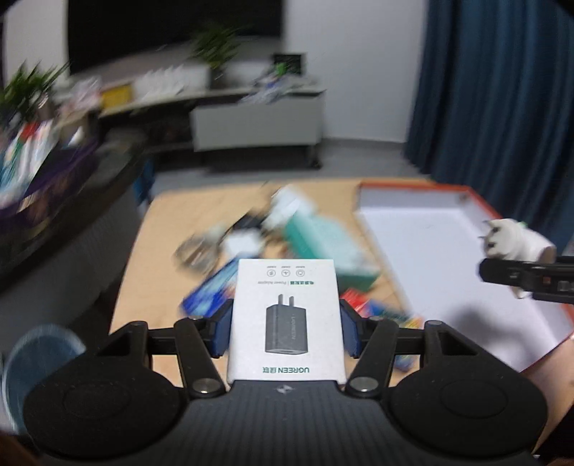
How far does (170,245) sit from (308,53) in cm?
155.7

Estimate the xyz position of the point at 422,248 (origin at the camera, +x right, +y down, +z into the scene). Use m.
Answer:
(0.187, 0.006, 0.335)

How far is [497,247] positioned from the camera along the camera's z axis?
14.0cm

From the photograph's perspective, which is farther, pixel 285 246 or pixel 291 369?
pixel 285 246

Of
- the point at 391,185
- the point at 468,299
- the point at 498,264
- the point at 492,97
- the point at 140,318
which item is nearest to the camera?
the point at 498,264

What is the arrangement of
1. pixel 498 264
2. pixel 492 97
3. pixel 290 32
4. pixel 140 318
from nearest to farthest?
1. pixel 498 264
2. pixel 140 318
3. pixel 492 97
4. pixel 290 32

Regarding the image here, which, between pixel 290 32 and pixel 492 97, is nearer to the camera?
pixel 492 97

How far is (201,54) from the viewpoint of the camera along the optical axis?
3.511 feet

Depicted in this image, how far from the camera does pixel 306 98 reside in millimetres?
1120

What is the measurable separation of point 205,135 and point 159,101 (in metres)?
0.326

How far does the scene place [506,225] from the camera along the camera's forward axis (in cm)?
13.8

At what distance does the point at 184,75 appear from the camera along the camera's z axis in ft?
4.184

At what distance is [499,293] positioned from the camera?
268 millimetres

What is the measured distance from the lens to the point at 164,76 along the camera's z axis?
1.233 metres

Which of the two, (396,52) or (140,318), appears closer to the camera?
(140,318)

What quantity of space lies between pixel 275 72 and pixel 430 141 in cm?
102.5

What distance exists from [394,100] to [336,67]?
0.476 meters

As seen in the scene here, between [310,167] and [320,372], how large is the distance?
4.752 feet

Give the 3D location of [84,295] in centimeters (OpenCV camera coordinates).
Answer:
(-38.6, 9.8, 39.8)

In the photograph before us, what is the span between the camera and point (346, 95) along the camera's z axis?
5.022 ft

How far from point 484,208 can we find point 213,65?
136.2 cm

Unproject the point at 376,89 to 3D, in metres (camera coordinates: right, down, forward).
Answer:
(0.603, -1.044, 1.504)

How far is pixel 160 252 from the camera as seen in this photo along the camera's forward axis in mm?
325
